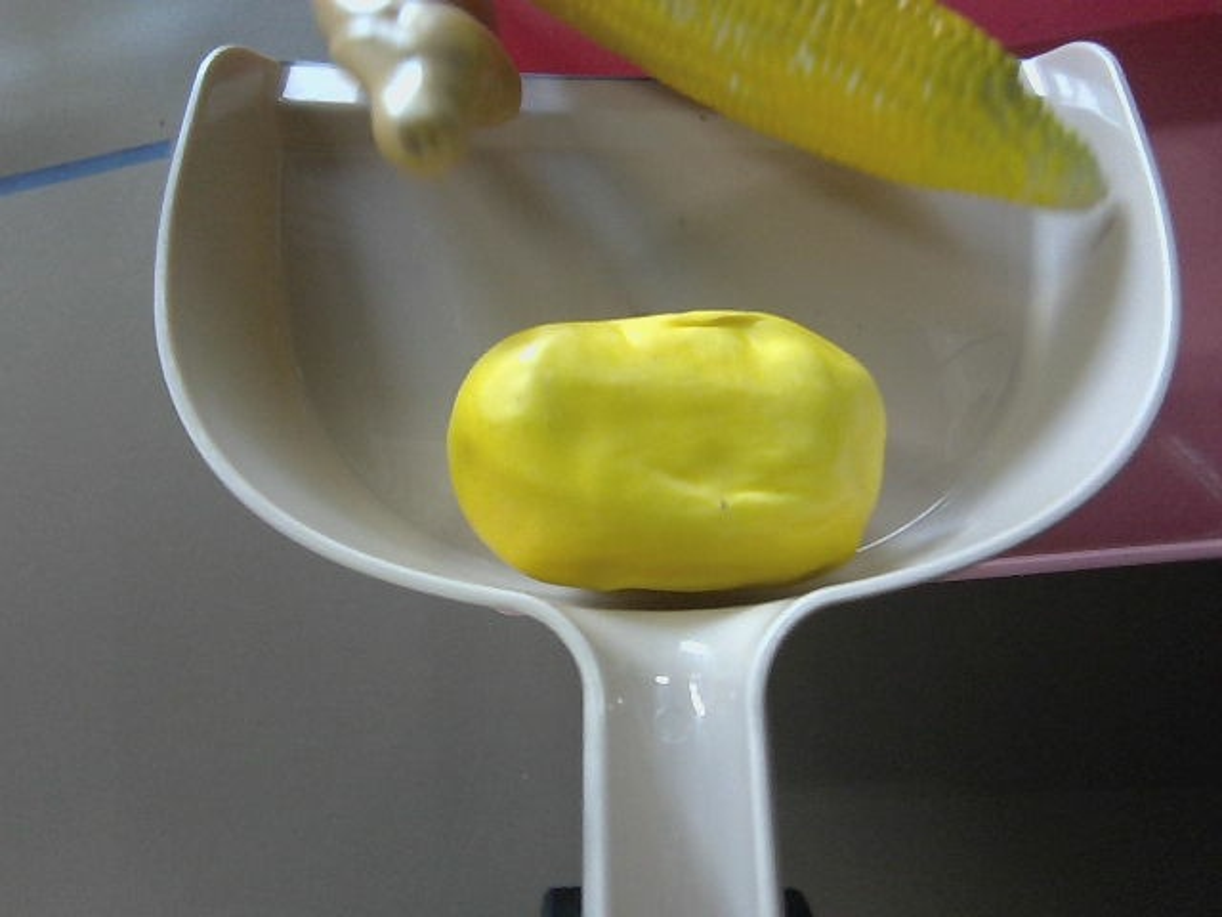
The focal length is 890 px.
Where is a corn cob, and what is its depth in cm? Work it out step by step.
Location: (898, 90)
Endpoints: (580, 31), (1054, 115)
Apparent size = sqrt((1054 - 580)^2 + (115 - 31)^2) = 481 px
Actual size ≈ 10.7 cm
Distance = focal length * actual size / apparent size = 890 * 10.7 / 481 = 19.8 cm
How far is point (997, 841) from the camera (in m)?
0.332
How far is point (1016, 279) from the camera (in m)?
0.206
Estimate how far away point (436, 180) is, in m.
0.216
